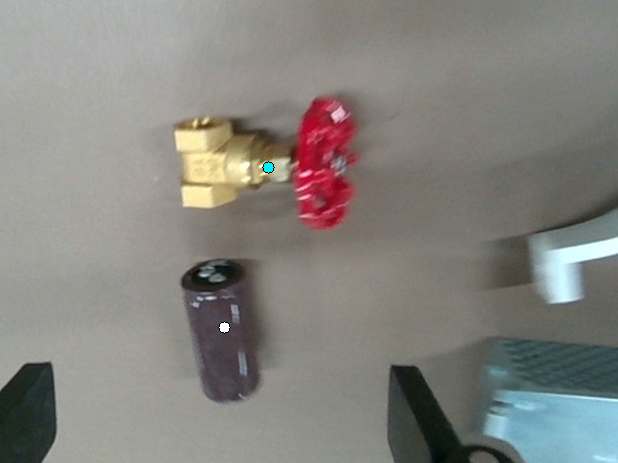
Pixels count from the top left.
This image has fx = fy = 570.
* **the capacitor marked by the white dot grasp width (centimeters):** 3.0
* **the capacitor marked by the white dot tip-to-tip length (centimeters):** 6.7
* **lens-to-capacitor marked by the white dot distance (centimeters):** 25.9
